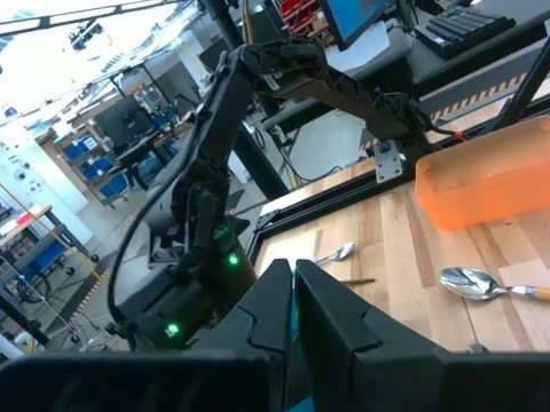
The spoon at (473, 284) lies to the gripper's right.
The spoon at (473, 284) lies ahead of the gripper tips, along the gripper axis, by 10.5 in.
